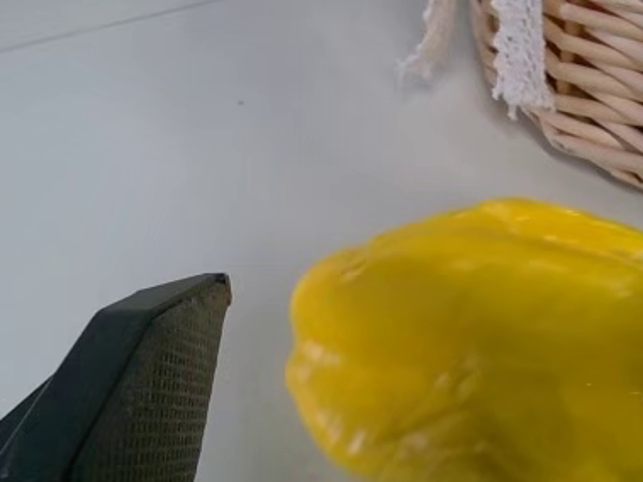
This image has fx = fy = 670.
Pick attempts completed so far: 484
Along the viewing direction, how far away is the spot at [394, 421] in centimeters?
12.6 centimetres
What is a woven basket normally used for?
It is normally used for holding or carrying things.
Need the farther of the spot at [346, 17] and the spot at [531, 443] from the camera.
the spot at [346, 17]
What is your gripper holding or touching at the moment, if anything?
Nothing that can be seen
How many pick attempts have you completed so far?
I have completed 484 pick attempts so far.
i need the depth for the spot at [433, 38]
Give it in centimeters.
22.4 centimetres
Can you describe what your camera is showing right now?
A shiny yellow object sits close to a dark gripper finger on a pale surface, with part of a woven basket trimmed with white lace in the top right corner.
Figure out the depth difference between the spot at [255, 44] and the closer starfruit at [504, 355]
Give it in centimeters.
16.2 centimetres
